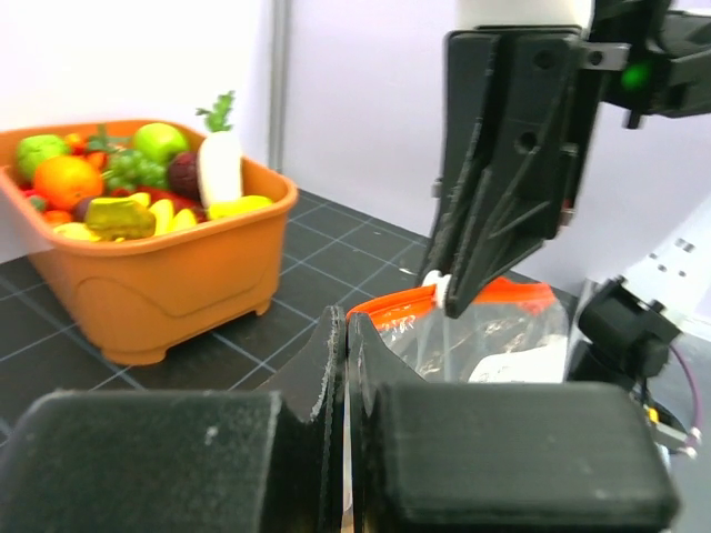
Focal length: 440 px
Comparing the spot at pixel [359, 365] with the spot at pixel [192, 434], the object at greater depth is the spot at pixel [359, 365].
A straight line from the spot at pixel [46, 192] to the spot at pixel [481, 91] would be 55 centimetres long.
Looking through the camera, the spot at pixel [292, 17] is about 87 centimetres away.
The estimated distance from the spot at pixel [640, 149] to the spot at pixel [553, 63] is 61 centimetres.
